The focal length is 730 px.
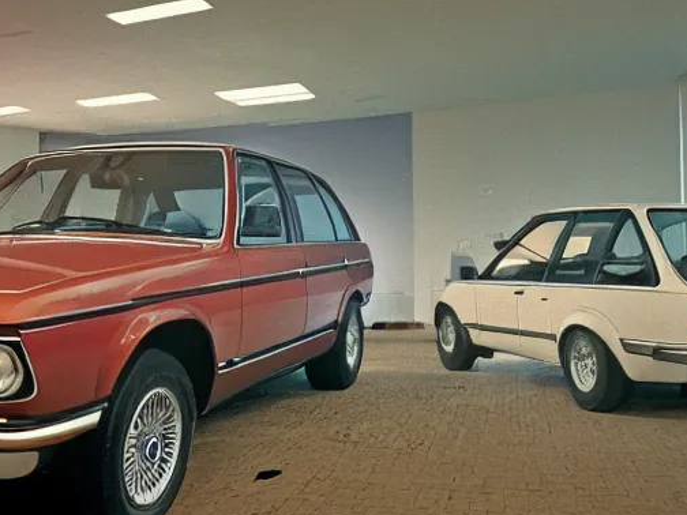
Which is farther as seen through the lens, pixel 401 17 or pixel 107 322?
pixel 401 17

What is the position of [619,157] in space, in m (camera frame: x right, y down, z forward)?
(4.54, -1.65, 11.93)

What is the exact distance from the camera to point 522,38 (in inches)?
356

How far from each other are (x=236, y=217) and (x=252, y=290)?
0.41 m

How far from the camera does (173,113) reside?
14.0 metres

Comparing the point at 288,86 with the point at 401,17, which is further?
the point at 288,86

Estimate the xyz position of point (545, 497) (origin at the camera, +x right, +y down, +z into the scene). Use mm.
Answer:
(942, 1118, 3374)

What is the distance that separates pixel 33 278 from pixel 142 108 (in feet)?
37.7

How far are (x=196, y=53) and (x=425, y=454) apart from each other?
23.5 feet

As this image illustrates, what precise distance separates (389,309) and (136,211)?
34.3 ft

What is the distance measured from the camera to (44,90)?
1186 cm

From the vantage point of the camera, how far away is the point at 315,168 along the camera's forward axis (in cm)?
1505

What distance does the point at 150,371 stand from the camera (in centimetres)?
293

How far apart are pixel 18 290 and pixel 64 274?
252mm

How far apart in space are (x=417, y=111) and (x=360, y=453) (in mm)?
10335

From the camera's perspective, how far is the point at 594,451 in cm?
415

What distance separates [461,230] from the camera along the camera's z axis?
13.3 meters

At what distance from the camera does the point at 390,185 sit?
14158mm

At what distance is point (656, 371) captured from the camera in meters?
4.65

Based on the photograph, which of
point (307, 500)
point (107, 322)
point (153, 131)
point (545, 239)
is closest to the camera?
point (107, 322)

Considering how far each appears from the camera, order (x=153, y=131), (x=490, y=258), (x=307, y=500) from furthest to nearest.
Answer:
(x=153, y=131), (x=490, y=258), (x=307, y=500)

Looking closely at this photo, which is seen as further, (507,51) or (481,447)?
(507,51)

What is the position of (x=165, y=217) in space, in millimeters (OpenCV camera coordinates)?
(-955, -216, 3947)
